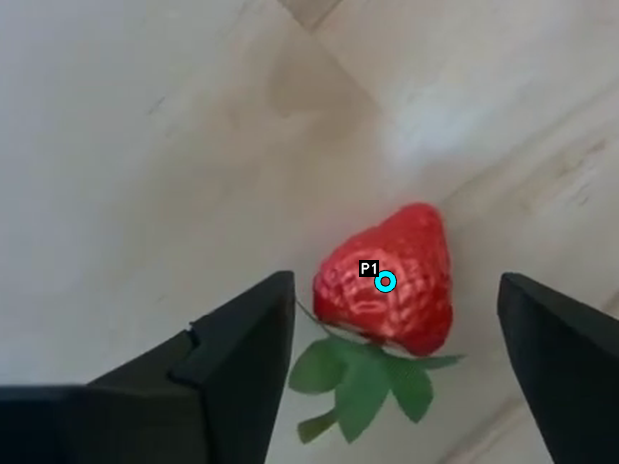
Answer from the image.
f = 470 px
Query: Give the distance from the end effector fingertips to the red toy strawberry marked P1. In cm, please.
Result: 1.3 cm.
